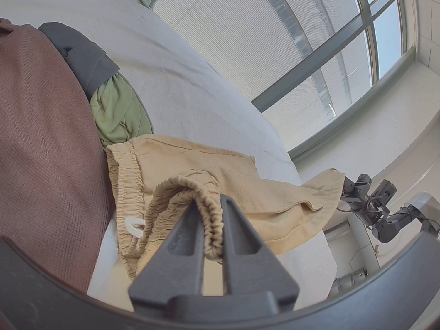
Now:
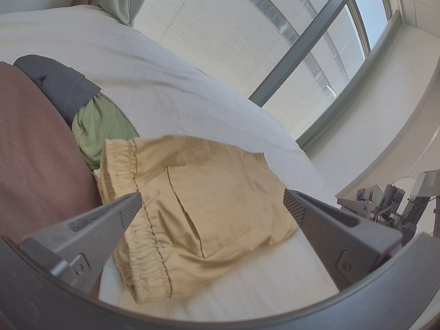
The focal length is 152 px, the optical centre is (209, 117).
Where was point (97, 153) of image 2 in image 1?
[111, 130]
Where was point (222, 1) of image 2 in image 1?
[245, 1]
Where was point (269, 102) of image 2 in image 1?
[270, 109]
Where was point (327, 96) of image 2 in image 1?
[327, 114]
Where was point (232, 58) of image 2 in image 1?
[243, 59]
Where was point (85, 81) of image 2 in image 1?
[107, 59]
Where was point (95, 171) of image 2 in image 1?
[108, 147]
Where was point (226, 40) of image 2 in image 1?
[241, 40]
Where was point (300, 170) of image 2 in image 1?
[287, 180]
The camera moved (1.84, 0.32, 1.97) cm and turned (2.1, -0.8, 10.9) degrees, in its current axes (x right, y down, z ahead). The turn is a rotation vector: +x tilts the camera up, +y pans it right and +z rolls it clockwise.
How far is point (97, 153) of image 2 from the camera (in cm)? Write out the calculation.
In image 1: (111, 130)
Lens distortion: too large to triangulate
Depth ≈ 15.7 cm
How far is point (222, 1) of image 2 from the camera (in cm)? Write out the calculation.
In image 1: (245, 1)
Lens distortion: too large to triangulate
Depth ≈ 93.5 cm
